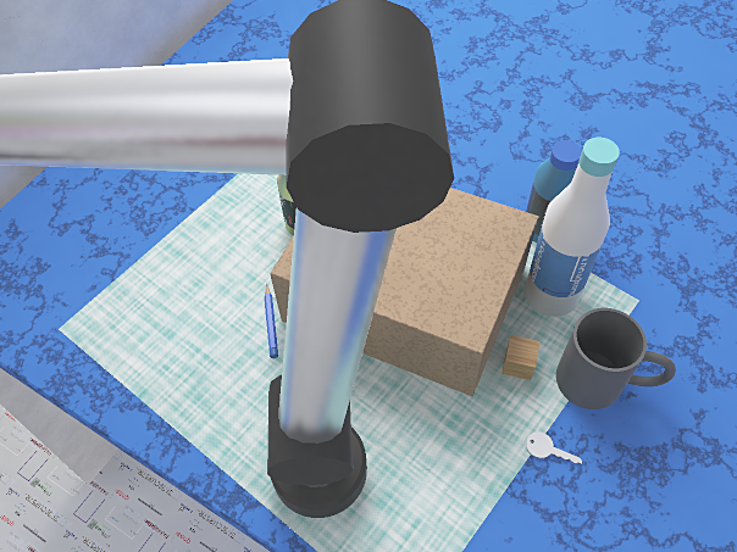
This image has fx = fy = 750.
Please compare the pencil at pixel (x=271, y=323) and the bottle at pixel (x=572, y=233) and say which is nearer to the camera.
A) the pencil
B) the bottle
B)

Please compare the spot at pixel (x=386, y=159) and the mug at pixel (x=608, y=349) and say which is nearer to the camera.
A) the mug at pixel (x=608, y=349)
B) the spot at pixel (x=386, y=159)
B)

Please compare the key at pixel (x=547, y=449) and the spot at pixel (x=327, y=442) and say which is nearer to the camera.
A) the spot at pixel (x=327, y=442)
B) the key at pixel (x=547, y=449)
A)

